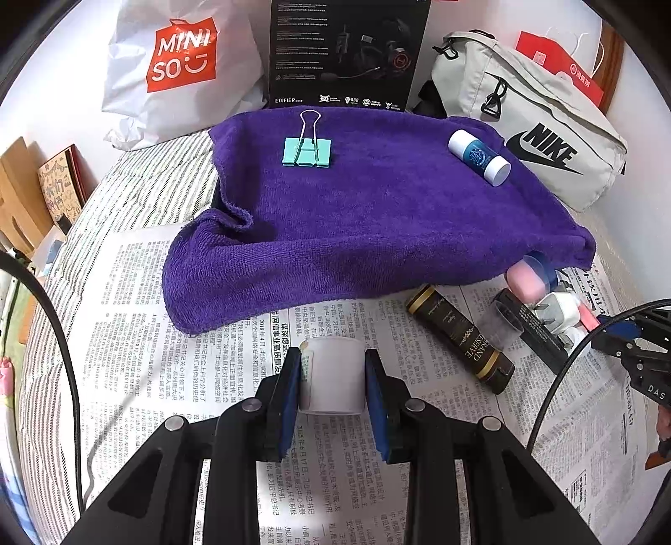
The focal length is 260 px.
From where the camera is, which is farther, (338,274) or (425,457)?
(338,274)

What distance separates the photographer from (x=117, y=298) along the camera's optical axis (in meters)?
0.129

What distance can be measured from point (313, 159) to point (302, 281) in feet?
0.438

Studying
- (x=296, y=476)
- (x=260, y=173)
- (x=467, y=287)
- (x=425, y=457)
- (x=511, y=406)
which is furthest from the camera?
(x=260, y=173)

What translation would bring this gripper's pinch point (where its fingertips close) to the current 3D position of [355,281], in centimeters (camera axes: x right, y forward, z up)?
(1.2, 0.4, 4.0)

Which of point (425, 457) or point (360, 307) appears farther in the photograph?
point (360, 307)

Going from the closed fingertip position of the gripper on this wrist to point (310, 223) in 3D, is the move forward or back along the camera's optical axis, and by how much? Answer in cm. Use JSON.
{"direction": "forward", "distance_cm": 3.9}

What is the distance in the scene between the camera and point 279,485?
0.089 m

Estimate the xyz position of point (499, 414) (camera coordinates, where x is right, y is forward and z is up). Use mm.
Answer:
(96, 112, -71)

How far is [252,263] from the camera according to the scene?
113 millimetres

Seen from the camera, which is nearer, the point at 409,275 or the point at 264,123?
the point at 409,275

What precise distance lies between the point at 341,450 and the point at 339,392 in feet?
0.111

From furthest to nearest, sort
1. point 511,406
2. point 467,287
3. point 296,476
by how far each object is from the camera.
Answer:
point 467,287 > point 511,406 > point 296,476

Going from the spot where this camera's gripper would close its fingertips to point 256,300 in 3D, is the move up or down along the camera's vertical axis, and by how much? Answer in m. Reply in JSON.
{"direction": "up", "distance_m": 0.030}

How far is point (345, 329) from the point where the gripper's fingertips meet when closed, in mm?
17

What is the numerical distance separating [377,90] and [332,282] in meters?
0.337

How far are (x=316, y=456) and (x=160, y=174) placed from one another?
287 millimetres

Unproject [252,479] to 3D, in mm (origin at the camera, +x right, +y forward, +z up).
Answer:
(-20, 49, -47)

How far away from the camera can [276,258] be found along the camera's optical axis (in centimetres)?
11.5

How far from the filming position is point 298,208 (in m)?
0.178

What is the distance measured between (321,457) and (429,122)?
340 millimetres

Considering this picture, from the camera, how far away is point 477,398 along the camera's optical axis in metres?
0.118

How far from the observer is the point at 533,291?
141 mm

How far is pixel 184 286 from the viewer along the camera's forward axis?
0.368 feet

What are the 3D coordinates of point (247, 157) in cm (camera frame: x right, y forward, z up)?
(-7.2, 19.1, 11.4)

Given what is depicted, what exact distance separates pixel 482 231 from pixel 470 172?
10.4 cm

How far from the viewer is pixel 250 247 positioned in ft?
0.371
